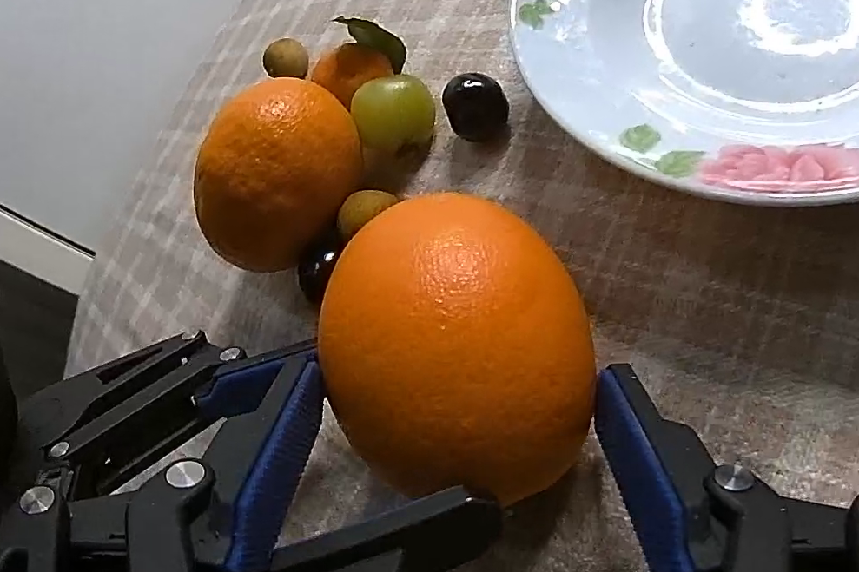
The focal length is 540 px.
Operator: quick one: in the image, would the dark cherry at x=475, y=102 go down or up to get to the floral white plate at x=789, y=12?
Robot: up
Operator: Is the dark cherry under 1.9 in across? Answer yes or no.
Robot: yes
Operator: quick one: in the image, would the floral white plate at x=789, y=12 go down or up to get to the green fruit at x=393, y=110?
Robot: down
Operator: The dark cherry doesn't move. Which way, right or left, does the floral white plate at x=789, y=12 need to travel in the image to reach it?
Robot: left
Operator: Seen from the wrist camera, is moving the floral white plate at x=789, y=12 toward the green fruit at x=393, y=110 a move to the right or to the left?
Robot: left
